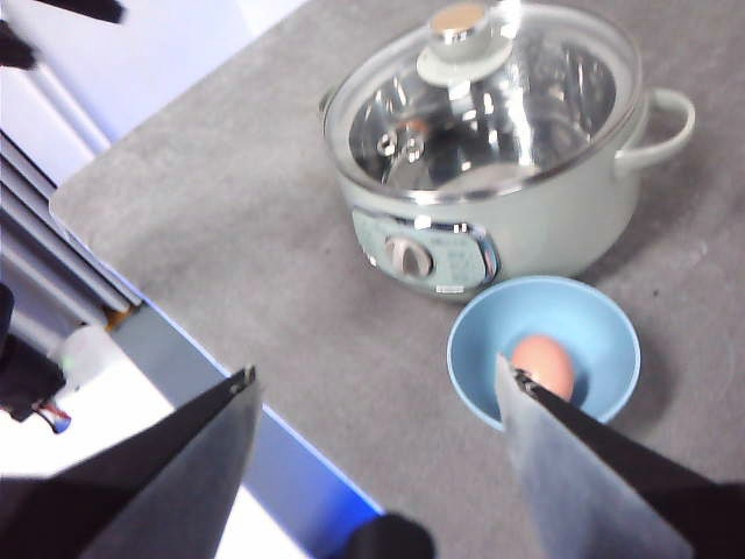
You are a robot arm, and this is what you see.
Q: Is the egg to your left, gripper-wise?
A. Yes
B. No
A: B
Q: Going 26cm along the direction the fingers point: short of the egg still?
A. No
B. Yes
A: A
